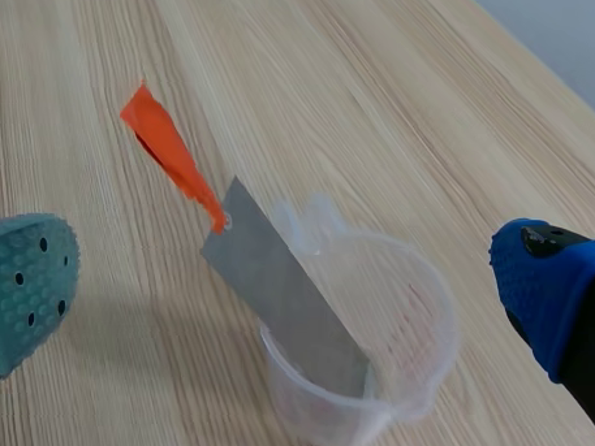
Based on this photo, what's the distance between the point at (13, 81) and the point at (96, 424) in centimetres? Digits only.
30.0
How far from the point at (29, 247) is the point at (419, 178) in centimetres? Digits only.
35.7
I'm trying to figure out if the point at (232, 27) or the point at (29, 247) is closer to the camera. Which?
point at (29, 247)
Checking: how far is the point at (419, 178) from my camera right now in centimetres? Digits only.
41.7
